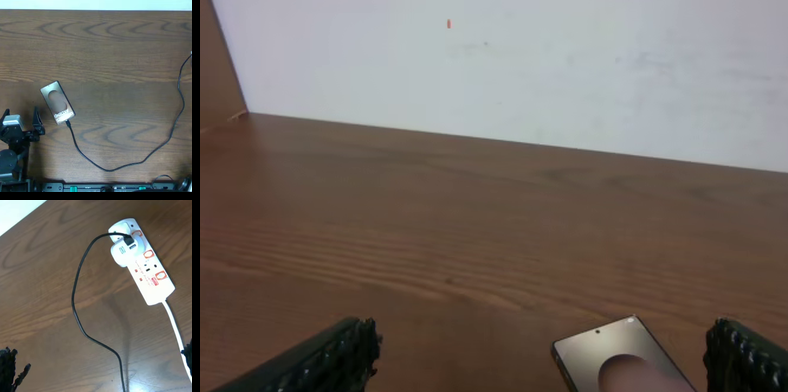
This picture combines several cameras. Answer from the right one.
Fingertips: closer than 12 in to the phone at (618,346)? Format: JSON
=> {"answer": true}
